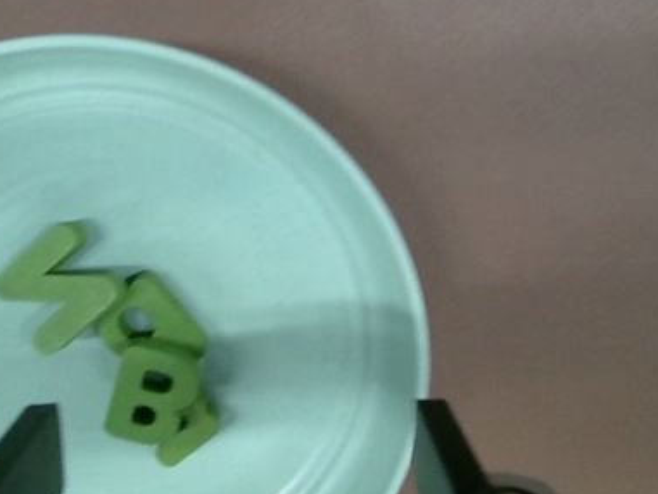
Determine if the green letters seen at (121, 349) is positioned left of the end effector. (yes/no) yes
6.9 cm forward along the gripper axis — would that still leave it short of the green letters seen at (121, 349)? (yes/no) no
